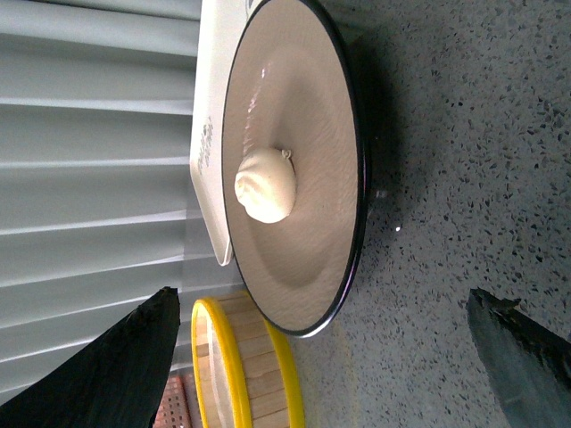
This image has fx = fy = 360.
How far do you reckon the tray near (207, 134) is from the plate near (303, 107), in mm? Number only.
376
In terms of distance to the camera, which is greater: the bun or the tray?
tray
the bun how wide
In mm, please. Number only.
46
